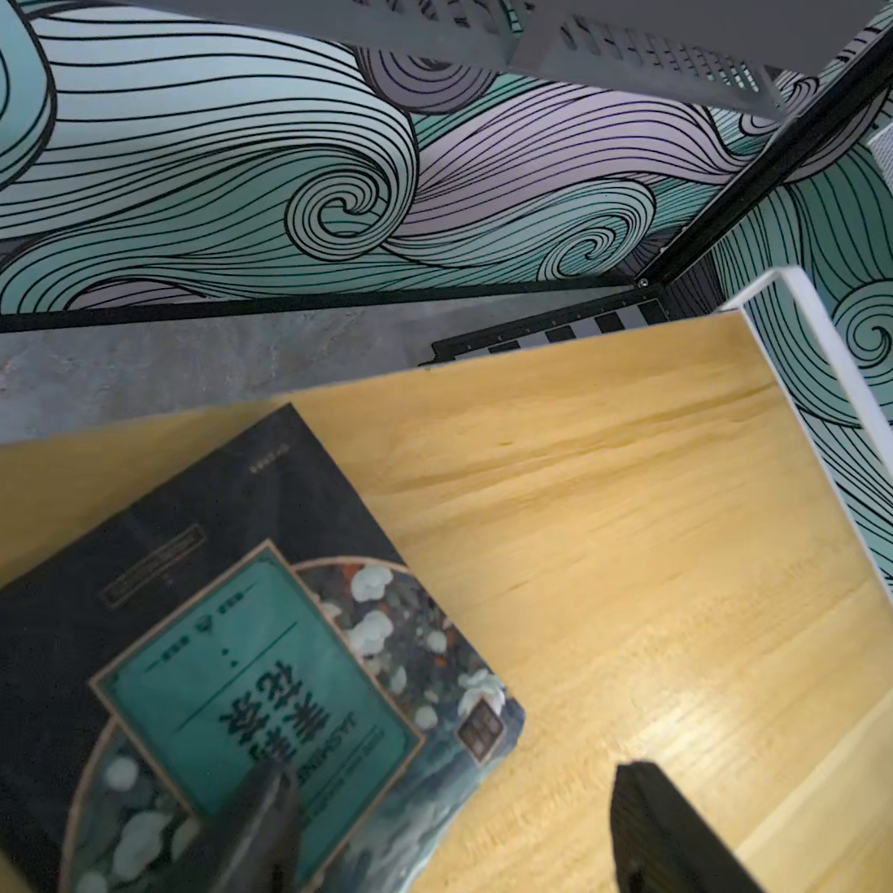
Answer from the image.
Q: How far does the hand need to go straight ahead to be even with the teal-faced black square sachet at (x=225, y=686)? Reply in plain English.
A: Roughly 12 mm.
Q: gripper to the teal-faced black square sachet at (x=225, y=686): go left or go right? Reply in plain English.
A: It's left for the teal-faced black square sachet at (x=225, y=686).
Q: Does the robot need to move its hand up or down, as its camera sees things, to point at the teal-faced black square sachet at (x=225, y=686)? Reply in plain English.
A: In the picture, up.
